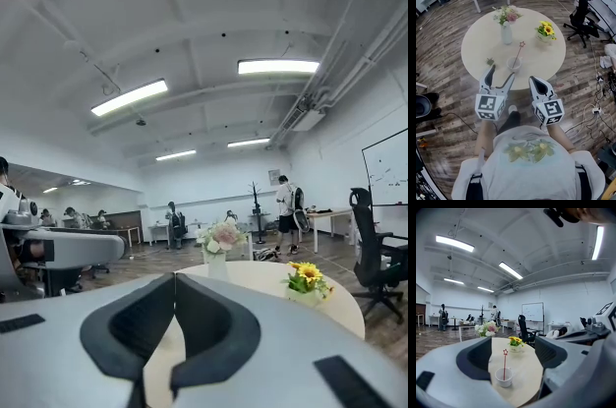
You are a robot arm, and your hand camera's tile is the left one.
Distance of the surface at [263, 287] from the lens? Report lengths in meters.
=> It's 0.670 m away.
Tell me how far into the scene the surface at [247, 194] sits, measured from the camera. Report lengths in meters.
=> Approximately 5.026 m.
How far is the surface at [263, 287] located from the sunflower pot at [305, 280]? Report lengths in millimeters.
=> I'd say 290 mm.
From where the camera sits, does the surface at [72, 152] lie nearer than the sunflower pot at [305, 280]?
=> No
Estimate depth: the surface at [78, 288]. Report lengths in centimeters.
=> 170.8 cm, roughly.
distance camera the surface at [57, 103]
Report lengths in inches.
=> It's 66.0 in away.
